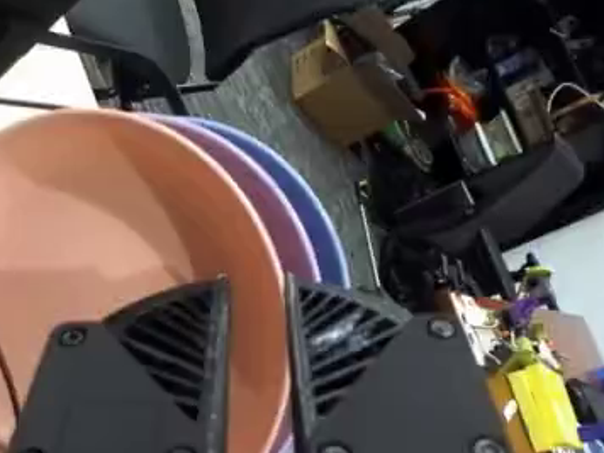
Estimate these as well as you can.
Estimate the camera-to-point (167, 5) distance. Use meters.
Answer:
I'd say 1.39 metres.
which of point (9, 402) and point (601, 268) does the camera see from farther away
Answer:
Point (601, 268) lies farther out.
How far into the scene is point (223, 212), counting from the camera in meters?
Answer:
It's 0.22 metres away.
